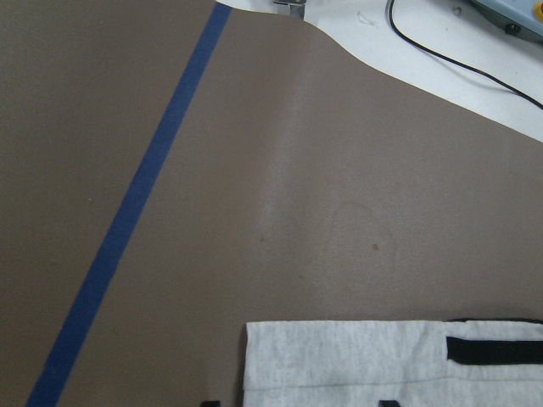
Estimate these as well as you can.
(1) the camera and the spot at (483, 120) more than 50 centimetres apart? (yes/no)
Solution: no
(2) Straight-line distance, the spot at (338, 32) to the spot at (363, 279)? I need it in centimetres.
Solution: 29.9 centimetres
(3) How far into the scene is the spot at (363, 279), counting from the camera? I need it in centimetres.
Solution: 20.0 centimetres
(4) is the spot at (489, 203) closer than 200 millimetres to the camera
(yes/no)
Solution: no
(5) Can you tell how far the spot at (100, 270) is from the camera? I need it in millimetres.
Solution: 169 millimetres
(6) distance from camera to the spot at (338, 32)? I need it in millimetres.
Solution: 406 millimetres
